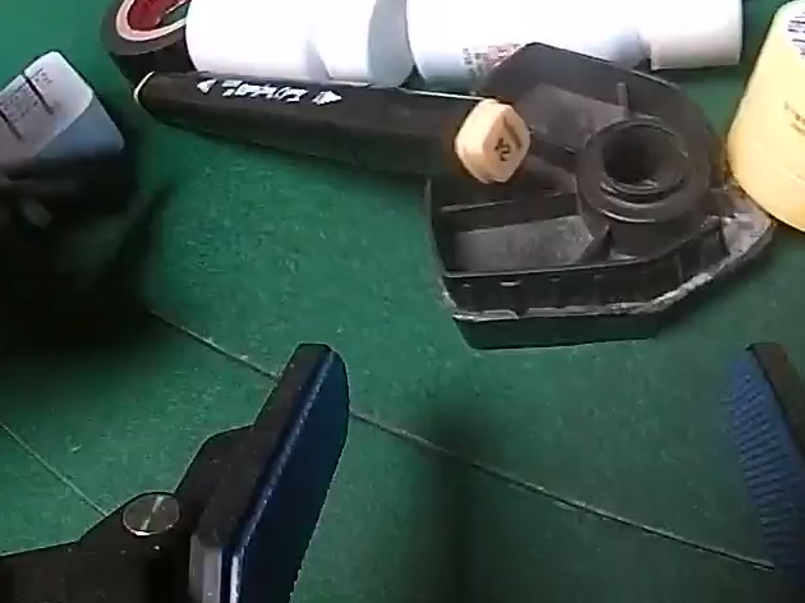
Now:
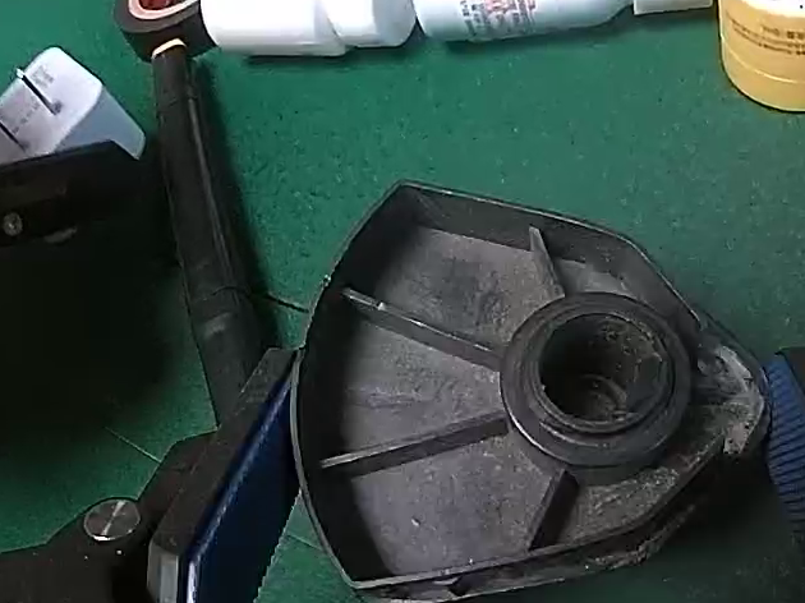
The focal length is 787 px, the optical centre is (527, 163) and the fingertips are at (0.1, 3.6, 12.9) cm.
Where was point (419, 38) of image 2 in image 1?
[417, 83]
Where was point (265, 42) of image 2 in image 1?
[252, 75]
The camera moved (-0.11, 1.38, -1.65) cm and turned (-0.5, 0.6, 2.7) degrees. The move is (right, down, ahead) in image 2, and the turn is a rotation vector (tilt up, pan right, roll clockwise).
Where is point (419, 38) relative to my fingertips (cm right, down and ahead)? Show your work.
In image 1: (417, 83)
Lens distortion: small
With the camera's turn undone = (417, 83) rotated by (0.5, -0.6, -2.7) degrees = (405, 81)
Shift in y = 81 − 38 = 43 px
Pixels from centre = 81 − 163 = -82 px
Depth = (focal length × move down − pixels from centre × move ahead) ÷ shift = (787 × 1.38 − (-82) × (-1.65)) ÷ 43 = (1086.06 − 135.3) ÷ 43 = 950.76 ÷ 43 = 22.1 cm
Right of the camera = (x − centre x) × depth ÷ focal length = (419 − 527) × 22.1 ÷ 787 = -3.0 cm
Down from the camera = (y − centre y) × depth ÷ focal length = (38 − 163) × 22.1 ÷ 787 = -3.5 cm
From the fingertips = (right, down, depth) − fingertips = (-3.0, -3.5, 22.1) − (0.1, 3.6, 12.9) = (-3.1, -7.1, 9.2) cm
Is that point where the fingertips would close? no
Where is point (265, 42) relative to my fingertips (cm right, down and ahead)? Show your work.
In image 1: (252, 75)
Lens distortion: too large to triangulate
Depth by eye ≈ 21.6 cm
Right of the camera ≈ -7.6 cm
Down from the camera ≈ -3.5 cm
From the fingertips = (right, down, depth) − fingertips = (-7.6, -3.5, 21.6) − (0.1, 3.6, 12.9) = (-7.7, -7.1, 8.7) cm
Is that point where the fingertips would close? no
